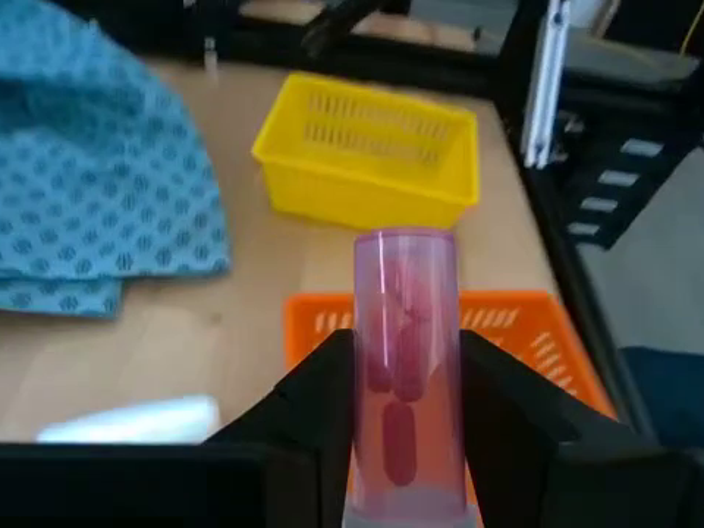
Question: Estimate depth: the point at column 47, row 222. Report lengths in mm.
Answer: approx. 289 millimeters

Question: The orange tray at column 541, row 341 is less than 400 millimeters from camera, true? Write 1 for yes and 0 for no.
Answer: 1

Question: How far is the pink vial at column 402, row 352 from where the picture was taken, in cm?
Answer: approx. 8.8 centimeters

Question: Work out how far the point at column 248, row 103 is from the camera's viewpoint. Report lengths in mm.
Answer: approx. 472 millimeters

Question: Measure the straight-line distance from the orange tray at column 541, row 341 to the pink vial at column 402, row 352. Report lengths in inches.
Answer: approx. 8.1 inches

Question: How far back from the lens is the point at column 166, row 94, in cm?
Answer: approx. 31.0 centimeters

